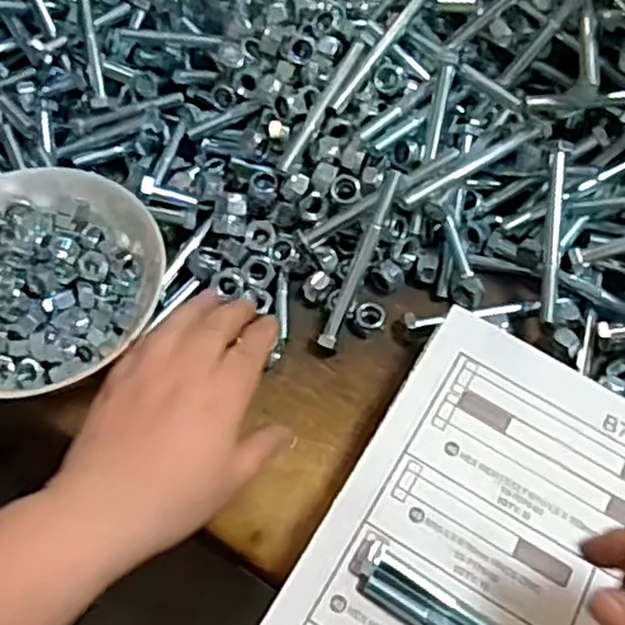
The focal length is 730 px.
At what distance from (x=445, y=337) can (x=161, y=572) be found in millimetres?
812

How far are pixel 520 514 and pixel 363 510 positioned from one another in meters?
0.074

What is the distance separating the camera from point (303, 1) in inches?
18.72

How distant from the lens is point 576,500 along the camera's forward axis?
34.5 cm

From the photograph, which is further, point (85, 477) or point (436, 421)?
point (436, 421)

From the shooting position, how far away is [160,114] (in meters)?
0.469

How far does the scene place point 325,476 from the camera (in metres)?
0.388

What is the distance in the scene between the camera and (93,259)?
1.337ft

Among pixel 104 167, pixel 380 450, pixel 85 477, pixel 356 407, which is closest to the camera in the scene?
pixel 85 477

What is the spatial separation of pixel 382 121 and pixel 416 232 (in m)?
0.069

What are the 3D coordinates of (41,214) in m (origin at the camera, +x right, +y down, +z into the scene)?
(-0.150, -0.054, 0.415)

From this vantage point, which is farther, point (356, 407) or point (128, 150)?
point (128, 150)

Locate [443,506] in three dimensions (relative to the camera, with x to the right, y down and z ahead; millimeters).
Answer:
(62, 91, 342)

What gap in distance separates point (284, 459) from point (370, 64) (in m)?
0.237

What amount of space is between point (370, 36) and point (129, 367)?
248 mm

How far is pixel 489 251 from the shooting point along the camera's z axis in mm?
438

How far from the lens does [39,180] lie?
1.367 feet

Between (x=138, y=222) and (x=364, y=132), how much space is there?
0.454 ft

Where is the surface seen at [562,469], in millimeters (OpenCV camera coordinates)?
(122, 77, 352)

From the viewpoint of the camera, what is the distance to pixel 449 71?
1.370 feet

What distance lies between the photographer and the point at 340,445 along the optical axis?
15.58 inches

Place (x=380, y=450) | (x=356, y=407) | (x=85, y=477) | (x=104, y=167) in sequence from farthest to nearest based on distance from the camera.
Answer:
(x=104, y=167), (x=356, y=407), (x=380, y=450), (x=85, y=477)
